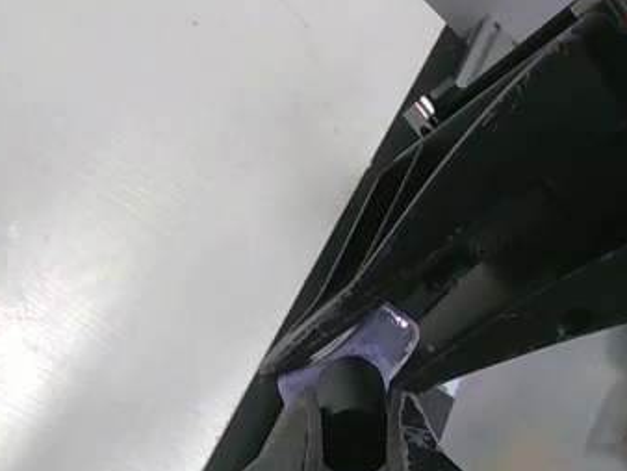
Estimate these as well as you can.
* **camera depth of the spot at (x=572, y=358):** 70.7 cm
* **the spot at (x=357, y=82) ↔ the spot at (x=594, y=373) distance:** 37.5 cm
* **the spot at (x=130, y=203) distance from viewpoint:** 52.3 cm
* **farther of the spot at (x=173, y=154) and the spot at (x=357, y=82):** the spot at (x=357, y=82)
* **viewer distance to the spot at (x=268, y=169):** 59.3 cm
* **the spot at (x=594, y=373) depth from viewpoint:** 71.9 cm
